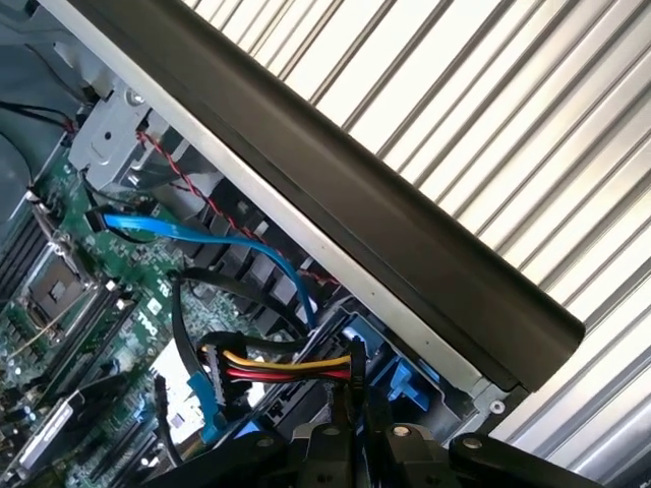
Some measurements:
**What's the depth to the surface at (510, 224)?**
Somewhere near 30.3 centimetres.

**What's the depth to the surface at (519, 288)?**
Somewhere near 15.1 centimetres.

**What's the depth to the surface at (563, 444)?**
Somewhere near 29.3 centimetres.

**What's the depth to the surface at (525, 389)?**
Somewhere near 14.5 centimetres.

